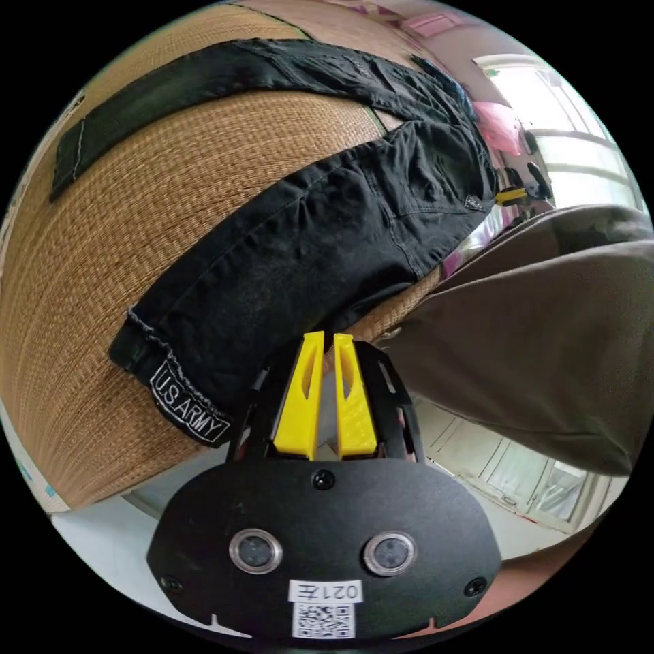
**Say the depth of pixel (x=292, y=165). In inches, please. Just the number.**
5.8

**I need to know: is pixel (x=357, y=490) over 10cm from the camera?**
No

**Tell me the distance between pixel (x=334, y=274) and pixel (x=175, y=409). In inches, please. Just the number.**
7.8

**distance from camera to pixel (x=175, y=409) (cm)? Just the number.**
13.1

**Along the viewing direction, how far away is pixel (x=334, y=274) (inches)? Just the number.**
7.3

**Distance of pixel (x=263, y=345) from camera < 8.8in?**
Yes

